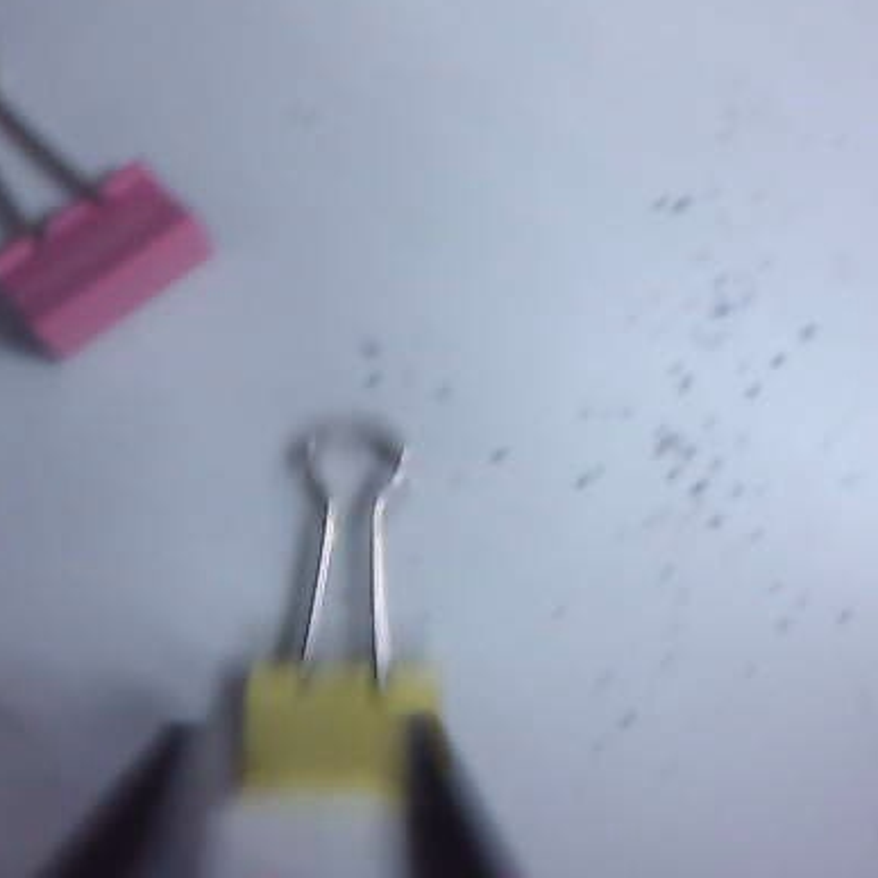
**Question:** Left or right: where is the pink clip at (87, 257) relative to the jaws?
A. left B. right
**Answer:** A

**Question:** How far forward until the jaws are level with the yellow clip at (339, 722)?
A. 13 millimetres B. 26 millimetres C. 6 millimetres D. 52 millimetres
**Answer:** B

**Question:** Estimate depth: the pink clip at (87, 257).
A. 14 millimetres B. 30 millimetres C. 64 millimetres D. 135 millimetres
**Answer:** D

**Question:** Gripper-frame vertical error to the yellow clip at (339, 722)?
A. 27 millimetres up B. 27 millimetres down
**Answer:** B

